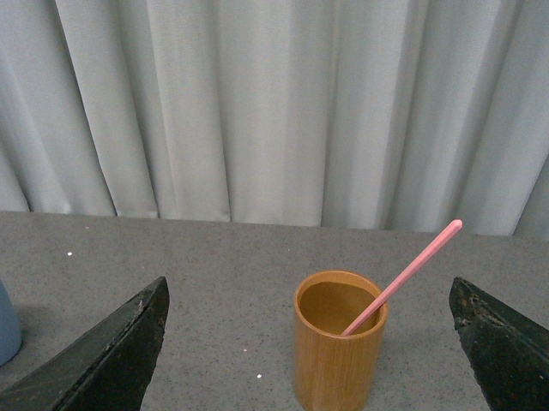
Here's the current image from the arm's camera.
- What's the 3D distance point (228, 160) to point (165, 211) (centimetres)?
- 16.9 centimeters
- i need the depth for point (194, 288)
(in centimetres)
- 50.0 centimeters
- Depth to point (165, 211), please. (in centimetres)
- 66.7 centimeters
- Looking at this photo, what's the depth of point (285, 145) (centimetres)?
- 55.6 centimeters
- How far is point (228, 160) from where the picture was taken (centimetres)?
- 61.5 centimeters
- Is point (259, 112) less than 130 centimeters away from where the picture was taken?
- yes
